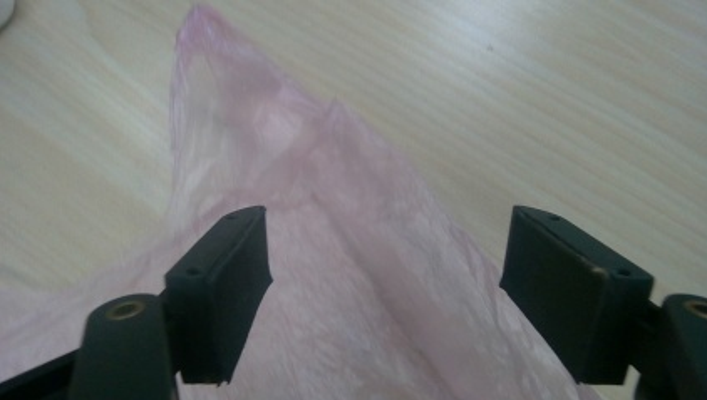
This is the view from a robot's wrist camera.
The estimated depth of the pink bag near (350, 251) from the camera is 0.161 metres.
From the camera, pixel (278, 377) is more distant than pixel (195, 364) by 0.073 metres.
Relative to the camera, pixel (436, 206) sits at a depth of 0.174 metres.
Looking through the camera, pixel (615, 24) is about 0.232 metres away.
Checking pixel (213, 358) against pixel (665, 226), the one with less depth is pixel (213, 358).
In camera coordinates, pixel (379, 271) has a depth of 0.160 metres.
